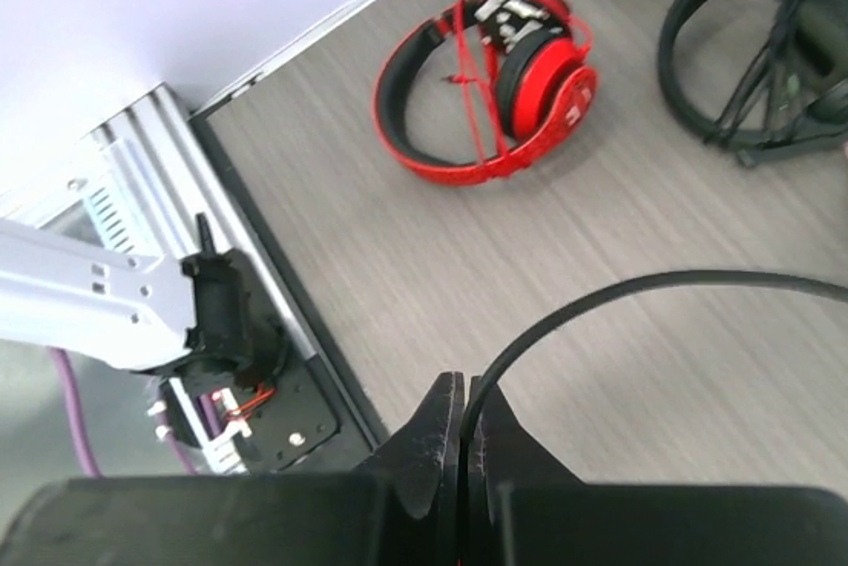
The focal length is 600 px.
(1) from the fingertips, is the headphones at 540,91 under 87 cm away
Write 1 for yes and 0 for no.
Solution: 1
